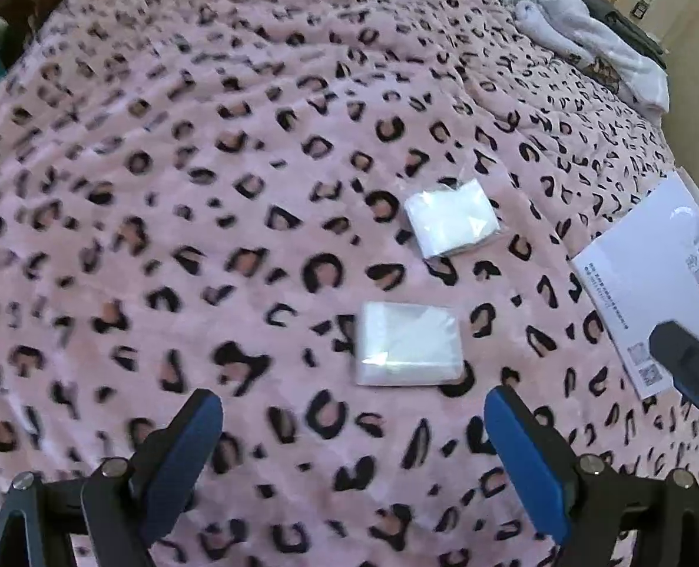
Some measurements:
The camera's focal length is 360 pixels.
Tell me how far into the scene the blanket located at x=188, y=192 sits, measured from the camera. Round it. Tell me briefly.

It's roughly 0.32 m from the lens.

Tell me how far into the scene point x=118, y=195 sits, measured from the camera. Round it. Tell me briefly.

It's roughly 0.30 m from the lens.

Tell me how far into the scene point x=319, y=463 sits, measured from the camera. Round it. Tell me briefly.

It's roughly 0.26 m from the lens.

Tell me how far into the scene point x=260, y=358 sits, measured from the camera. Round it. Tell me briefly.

It's roughly 0.28 m from the lens.

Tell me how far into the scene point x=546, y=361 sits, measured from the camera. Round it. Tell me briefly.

It's roughly 0.32 m from the lens.

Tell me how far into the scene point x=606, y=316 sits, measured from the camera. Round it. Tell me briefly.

It's roughly 0.34 m from the lens.

